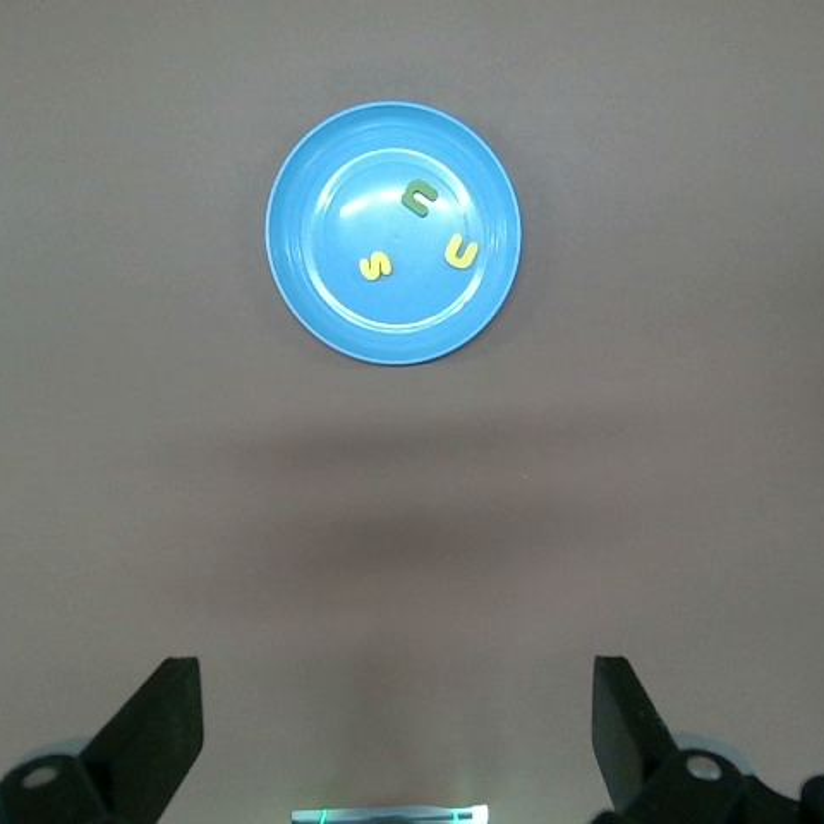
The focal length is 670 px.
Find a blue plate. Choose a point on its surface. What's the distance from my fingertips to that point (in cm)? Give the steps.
Where the fingertips would meet: pixel (399, 671), depth ≈ 16.4 cm
Blue plate: pixel (392, 224), depth ≈ 52.8 cm
Ahead = object depth − fingertip depth = 52.8 − 16.4 = 36.4 cm
Right of the fingertips ≈ -2.9 cm
Down from the fingertips ≈ -21.8 cm
Straight-line distance = √(ahead² + right² + down²) = √(36.4² + (-2.9)² + (-21.8)²) = 42.5 cm
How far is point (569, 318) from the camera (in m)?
0.552
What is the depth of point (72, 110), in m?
0.510
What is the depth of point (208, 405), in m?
0.563
